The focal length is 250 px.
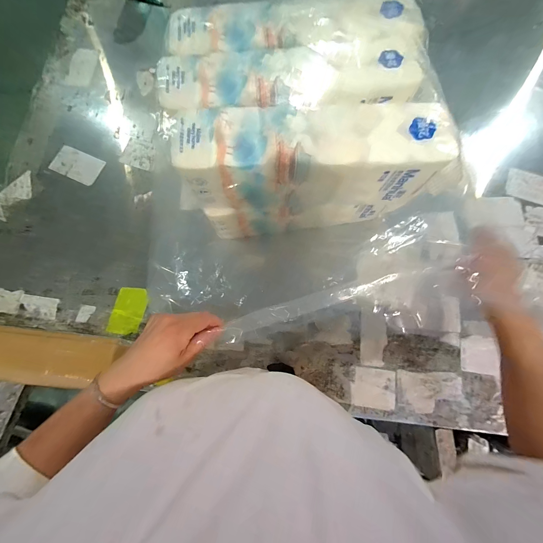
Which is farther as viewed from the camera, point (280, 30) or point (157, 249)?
point (157, 249)

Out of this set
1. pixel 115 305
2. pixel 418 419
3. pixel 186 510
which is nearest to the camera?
pixel 186 510

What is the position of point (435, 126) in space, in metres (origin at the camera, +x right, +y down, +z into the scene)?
(0.214, -0.189, 0.329)

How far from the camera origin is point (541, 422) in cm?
27.0

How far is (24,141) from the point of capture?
653 millimetres

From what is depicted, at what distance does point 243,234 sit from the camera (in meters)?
0.558

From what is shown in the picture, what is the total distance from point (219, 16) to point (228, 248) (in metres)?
0.390

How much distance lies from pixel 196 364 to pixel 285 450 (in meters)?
0.370

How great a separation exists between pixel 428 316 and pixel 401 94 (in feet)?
1.365

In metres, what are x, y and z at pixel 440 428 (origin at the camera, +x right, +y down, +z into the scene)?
(0.330, 0.307, 0.492)

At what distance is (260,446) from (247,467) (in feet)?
0.063

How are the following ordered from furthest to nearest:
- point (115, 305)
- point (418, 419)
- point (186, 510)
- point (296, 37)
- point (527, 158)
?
point (527, 158), point (115, 305), point (418, 419), point (296, 37), point (186, 510)

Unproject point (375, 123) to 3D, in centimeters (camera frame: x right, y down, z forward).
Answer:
(13.9, -19.8, 33.7)

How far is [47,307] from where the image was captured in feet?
1.818

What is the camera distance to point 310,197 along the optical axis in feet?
1.398

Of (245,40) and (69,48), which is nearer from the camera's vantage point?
(245,40)

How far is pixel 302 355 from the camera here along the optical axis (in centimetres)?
52.7

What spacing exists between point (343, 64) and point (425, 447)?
73.6 centimetres

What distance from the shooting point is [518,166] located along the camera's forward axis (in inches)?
24.42

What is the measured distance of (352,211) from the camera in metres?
0.527

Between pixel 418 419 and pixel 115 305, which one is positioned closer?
pixel 418 419

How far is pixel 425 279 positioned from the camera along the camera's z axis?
0.547 metres

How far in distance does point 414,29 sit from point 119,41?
30.43 inches
